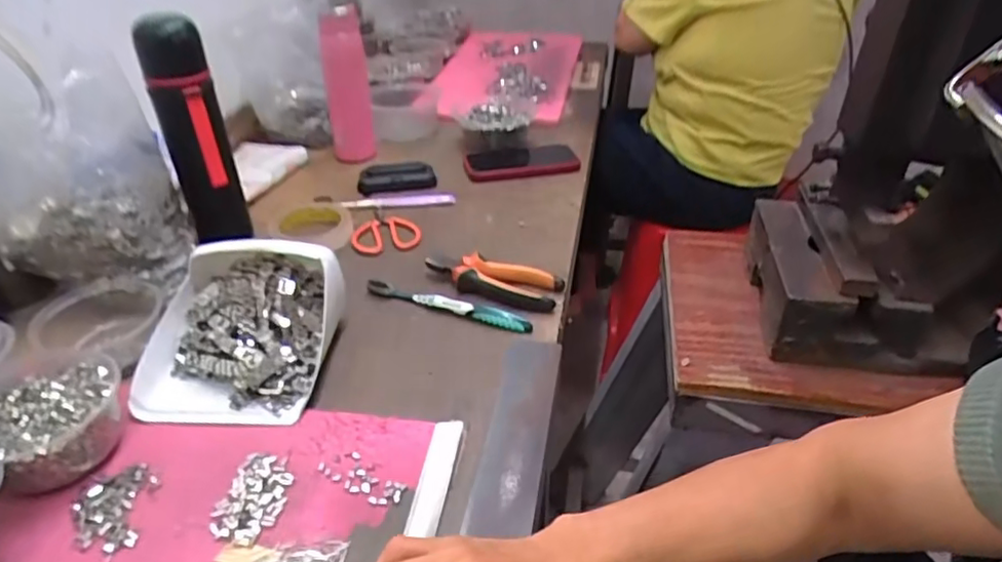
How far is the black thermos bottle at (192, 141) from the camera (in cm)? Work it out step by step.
Endpoints: (159, 11), (223, 239)
True size ≈ 26.6 cm
Size in the image = √((223 - 159)² + (239 - 11)²) = 237 px
Focal length ≈ 630 px
Depth = focal length × true size / size in the image = 630 × 26.6 / 237 = 70.7 cm
